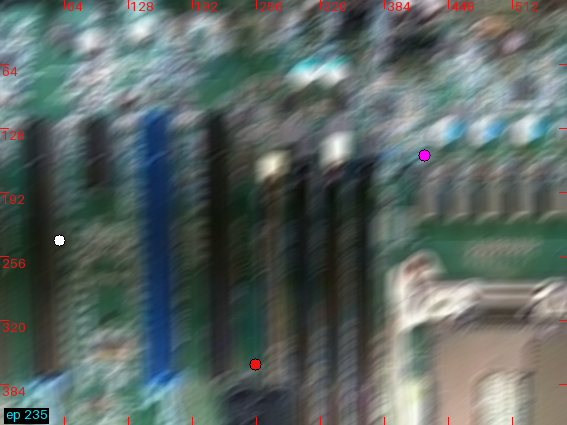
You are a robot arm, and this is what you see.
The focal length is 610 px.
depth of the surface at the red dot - 0.209 m
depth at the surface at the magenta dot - 0.213 m
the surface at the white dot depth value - 0.205 m
